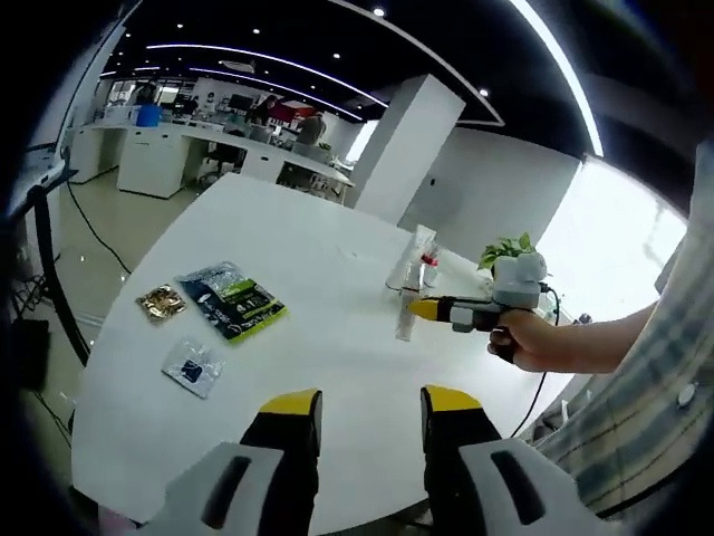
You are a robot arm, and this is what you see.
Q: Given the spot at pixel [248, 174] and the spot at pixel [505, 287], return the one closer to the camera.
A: The spot at pixel [505, 287]
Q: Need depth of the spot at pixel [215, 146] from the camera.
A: 2.24 metres
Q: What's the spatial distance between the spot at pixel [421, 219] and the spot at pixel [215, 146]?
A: 3.21 metres
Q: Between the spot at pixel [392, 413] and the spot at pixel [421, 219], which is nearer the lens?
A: The spot at pixel [392, 413]
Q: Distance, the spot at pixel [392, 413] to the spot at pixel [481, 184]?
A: 3.23 metres
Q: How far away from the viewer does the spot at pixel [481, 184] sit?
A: 2.72 metres
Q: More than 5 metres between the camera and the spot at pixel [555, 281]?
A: No
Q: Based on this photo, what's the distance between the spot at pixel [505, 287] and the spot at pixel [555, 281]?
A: 2.41 metres
